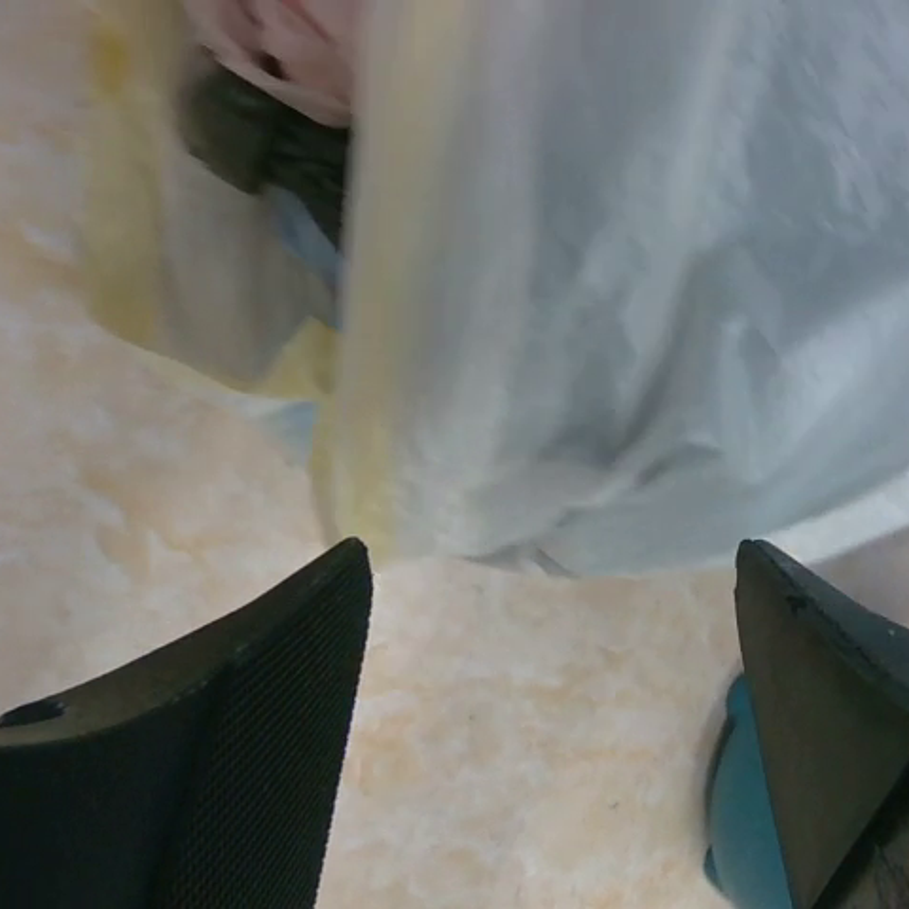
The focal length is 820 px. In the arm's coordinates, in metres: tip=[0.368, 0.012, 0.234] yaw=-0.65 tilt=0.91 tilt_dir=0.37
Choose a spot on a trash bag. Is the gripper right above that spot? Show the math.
Trash bag: at (788, 254)
Where the gripper would land: (427, 512)
Gap right in the image ≈ 0.060 m
Gap up in the image ≈ 0.058 m
Image right, in the arm's axes = (cos(yaw), sin(yaw)) = (cos(-0.65), sin(-0.65)) = (0.796, -0.605)
Image up, in the arm's axes = (-sin(yaw), cos(yaw)) = (0.605, 0.796)
Move = gap right · image right + gap up · image up = 0.060 · (0.796, -0.605) + 0.058 · (0.605, 0.796) = (0.083, 0.010) m
New position = tip + move = (0.368, 0.012) + (0.083, 0.010) = (0.451, 0.022) m
Length of the move = √(0.083² + 0.010²) = 0.084 m
Lined up (within 0.02 m)? 0.084 ≥ 0.02, so no
